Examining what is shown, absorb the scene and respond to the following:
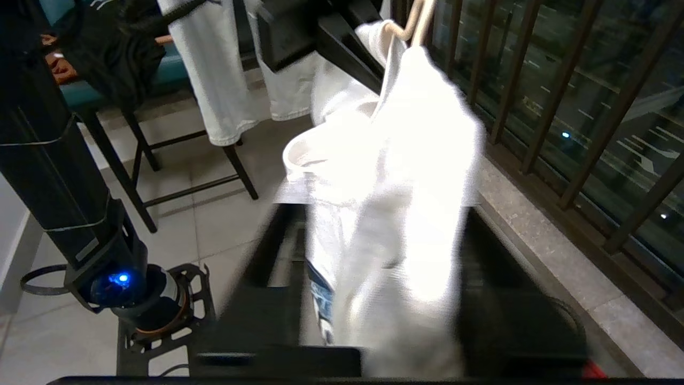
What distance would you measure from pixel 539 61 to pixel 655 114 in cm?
24.7

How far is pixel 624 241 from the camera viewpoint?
0.646m

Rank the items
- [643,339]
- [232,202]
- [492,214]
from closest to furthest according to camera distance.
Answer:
[643,339] < [492,214] < [232,202]

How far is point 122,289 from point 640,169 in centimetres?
84.3

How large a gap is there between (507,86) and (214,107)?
28.61 inches

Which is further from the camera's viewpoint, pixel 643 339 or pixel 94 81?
pixel 94 81

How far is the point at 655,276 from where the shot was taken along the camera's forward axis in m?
0.609

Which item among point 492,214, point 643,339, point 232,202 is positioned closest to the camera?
point 643,339

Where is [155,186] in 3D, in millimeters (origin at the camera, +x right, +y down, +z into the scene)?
(-750, -24, 1362)

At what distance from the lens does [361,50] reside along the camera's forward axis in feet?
0.797

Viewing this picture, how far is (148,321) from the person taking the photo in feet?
1.569

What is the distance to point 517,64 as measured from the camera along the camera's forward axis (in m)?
0.780

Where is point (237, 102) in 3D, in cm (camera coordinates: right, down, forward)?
(-28.3, -24.0, 91.4)

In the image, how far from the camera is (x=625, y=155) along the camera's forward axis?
2.051ft

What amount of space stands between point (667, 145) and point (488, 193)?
366 mm

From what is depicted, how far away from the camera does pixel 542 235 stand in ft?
2.492

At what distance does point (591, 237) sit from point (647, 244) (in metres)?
0.087

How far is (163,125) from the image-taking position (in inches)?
63.36

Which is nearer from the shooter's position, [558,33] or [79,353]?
[558,33]

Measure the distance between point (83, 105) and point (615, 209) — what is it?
131.2cm

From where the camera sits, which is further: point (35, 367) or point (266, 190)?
point (266, 190)

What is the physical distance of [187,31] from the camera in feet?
2.461

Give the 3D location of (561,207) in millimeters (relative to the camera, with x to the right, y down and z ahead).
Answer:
(484, 33, 764)
